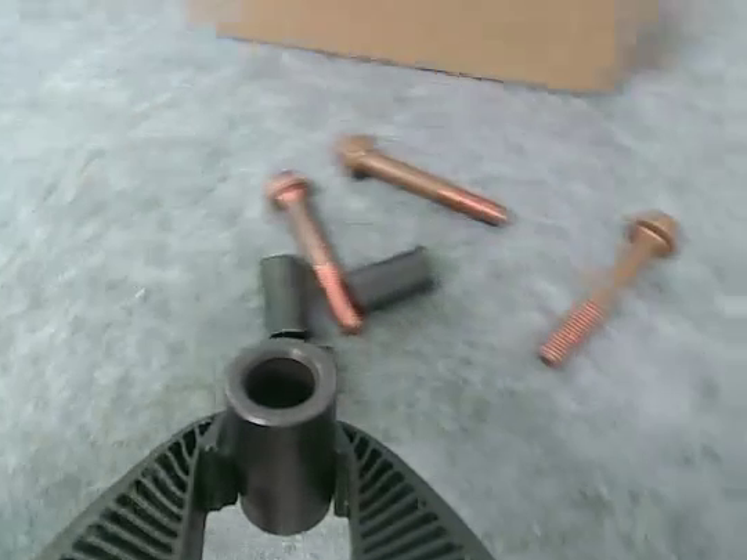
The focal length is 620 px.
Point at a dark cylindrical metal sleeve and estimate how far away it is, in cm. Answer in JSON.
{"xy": [281, 387], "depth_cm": 10.9}
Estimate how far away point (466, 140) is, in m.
0.284
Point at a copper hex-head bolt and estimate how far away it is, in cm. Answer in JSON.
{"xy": [653, 228], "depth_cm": 24.4}
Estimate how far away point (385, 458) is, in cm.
11.2
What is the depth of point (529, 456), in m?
0.232
